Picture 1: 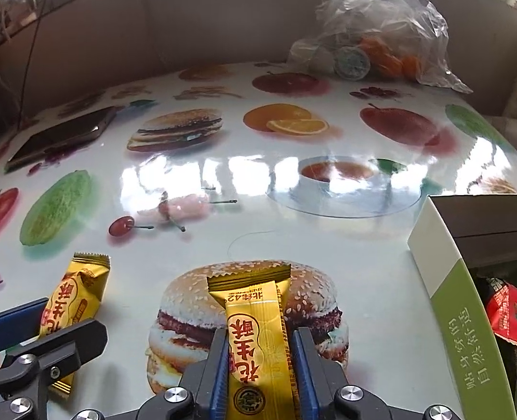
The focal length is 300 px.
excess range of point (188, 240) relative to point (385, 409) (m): 0.108
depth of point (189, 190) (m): 0.202
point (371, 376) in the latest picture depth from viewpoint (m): 0.105
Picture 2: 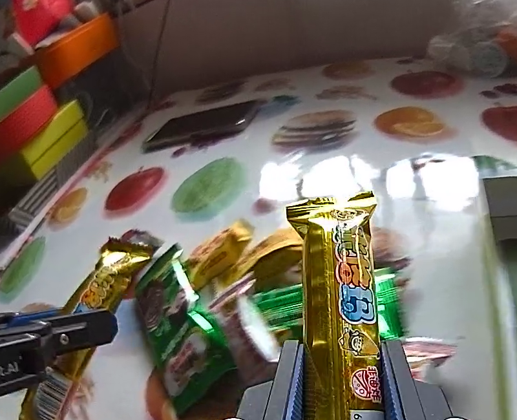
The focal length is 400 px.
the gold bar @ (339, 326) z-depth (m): 0.110
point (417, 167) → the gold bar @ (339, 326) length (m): 0.248
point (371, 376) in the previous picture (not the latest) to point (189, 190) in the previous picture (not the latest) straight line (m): 0.161
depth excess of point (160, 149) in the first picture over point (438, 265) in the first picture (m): 0.133
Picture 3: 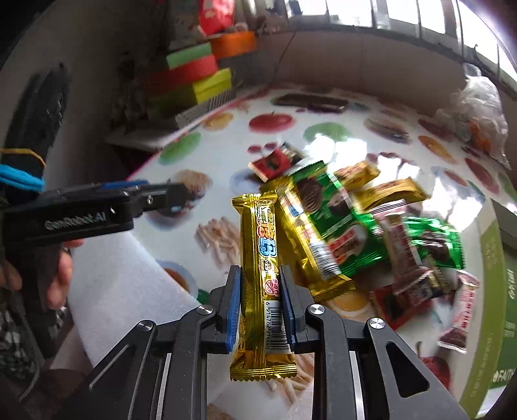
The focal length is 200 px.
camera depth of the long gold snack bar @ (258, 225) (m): 0.130
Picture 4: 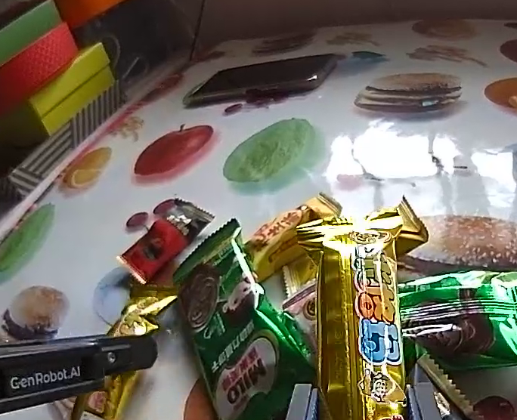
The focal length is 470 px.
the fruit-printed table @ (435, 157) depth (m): 0.300
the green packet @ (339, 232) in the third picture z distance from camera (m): 0.155
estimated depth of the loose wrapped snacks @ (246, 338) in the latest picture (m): 0.211
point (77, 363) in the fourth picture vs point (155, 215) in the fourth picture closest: point (77, 363) in the fourth picture
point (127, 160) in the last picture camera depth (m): 0.471
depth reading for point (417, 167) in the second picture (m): 0.319
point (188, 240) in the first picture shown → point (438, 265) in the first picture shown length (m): 0.136
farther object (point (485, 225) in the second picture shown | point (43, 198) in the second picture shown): point (43, 198) in the second picture shown
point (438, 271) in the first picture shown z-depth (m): 0.119
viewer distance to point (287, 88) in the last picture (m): 0.468
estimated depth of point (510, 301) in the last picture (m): 0.175
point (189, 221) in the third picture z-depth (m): 0.216
